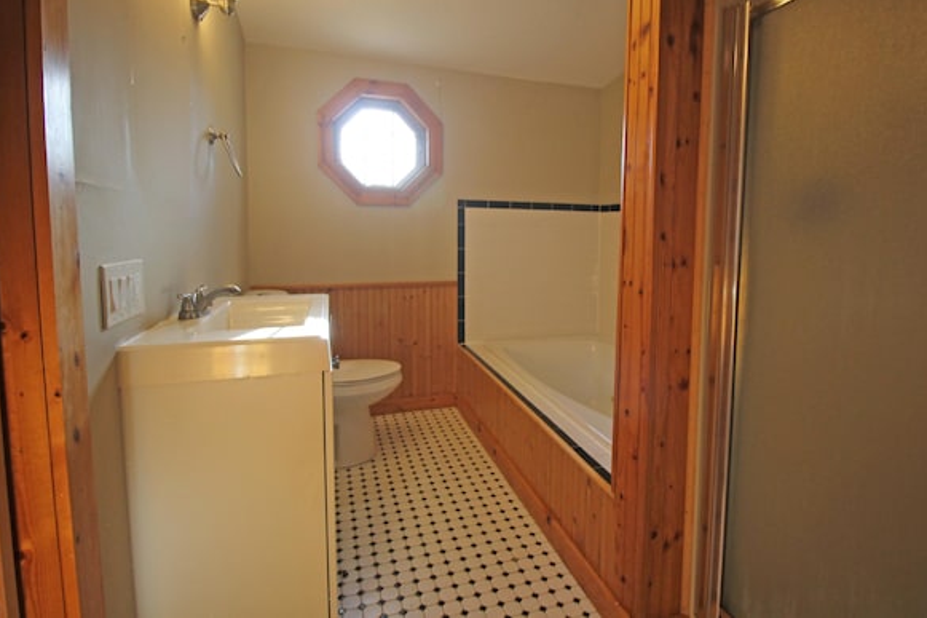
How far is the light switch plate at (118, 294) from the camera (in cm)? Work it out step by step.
Edges: (120, 261), (123, 322)
Physical size ≈ 12.7 cm
Apparent size = sqrt((123 - 120)^2 + (322 - 261)^2) = 61 px
Focal length ≈ 450 px
Distance from the camera = focal length * physical size / apparent size = 450 * 12.7 / 61 = 93.7 cm
